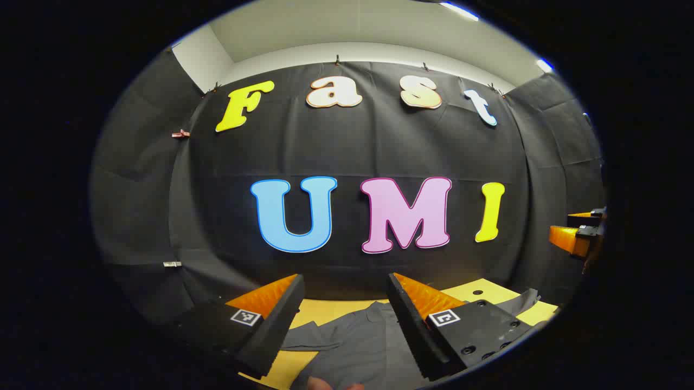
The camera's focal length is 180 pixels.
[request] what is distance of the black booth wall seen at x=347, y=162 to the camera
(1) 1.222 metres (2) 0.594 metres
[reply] (2) 0.594 metres
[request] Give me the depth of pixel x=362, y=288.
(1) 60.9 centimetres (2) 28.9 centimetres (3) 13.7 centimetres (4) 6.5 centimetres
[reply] (1) 60.9 centimetres
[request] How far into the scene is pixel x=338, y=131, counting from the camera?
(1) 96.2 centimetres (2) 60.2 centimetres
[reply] (2) 60.2 centimetres
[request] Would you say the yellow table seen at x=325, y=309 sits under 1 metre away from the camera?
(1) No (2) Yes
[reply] (2) Yes
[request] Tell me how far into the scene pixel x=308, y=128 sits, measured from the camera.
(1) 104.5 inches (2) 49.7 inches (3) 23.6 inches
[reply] (3) 23.6 inches
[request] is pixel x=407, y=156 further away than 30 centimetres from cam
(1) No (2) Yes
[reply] (2) Yes
